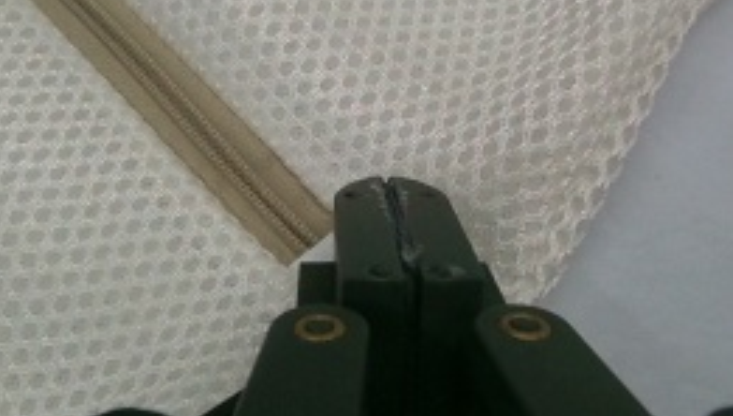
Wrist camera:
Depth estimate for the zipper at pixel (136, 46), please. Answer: 12.4 centimetres.
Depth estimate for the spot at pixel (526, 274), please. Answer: 9.3 centimetres.
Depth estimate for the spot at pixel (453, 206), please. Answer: 9.8 centimetres.
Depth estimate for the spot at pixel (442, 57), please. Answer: 11.5 centimetres.
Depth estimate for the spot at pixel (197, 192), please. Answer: 10.3 centimetres.
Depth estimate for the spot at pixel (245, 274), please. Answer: 9.7 centimetres.
